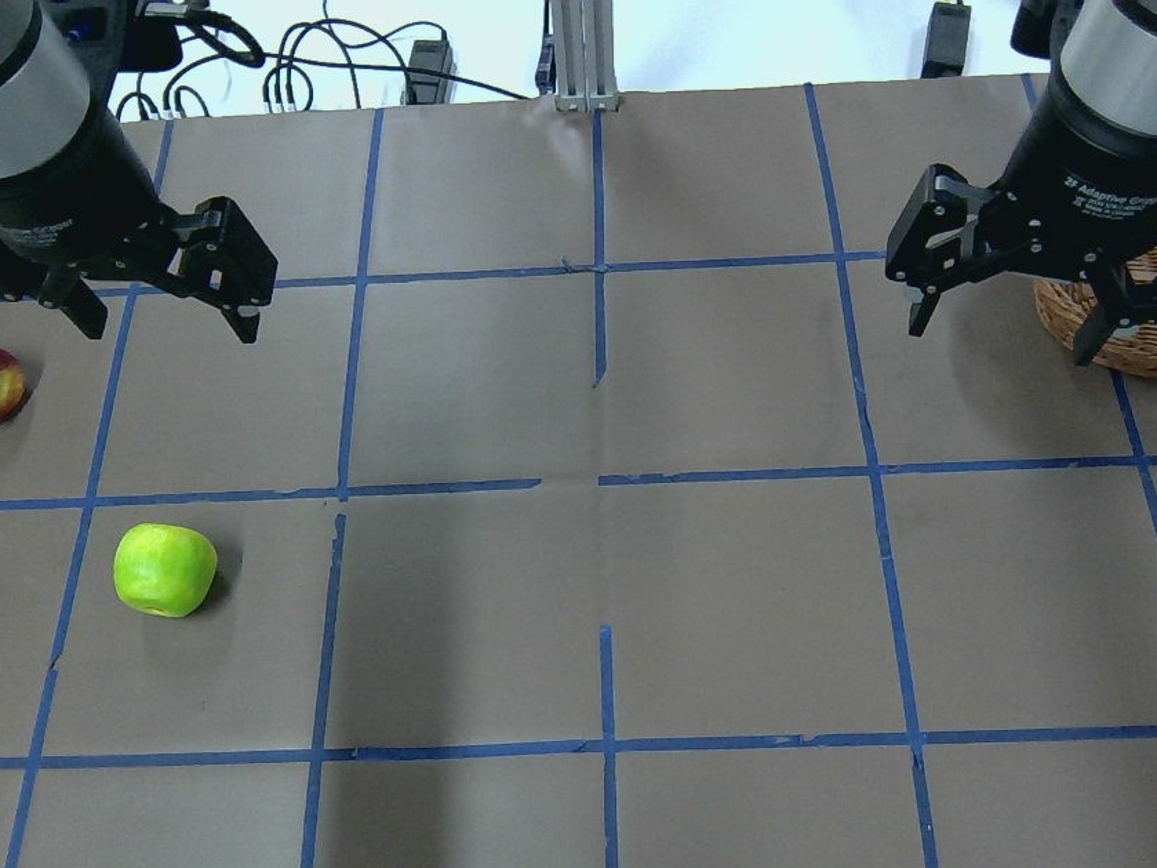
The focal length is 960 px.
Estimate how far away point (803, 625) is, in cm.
81.9
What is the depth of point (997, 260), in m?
0.481
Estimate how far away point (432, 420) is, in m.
0.917
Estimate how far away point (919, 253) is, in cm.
49.6
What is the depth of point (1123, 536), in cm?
83.4
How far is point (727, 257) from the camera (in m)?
0.982
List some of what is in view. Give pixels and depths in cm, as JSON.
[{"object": "aluminium frame post", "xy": [584, 31], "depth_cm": 97.1}]
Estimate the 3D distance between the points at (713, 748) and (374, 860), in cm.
28.3
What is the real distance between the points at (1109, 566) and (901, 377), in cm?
24.4
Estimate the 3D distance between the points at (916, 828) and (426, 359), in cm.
60.3
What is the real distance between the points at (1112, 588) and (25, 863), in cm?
92.4
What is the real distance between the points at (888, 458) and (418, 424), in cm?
43.8
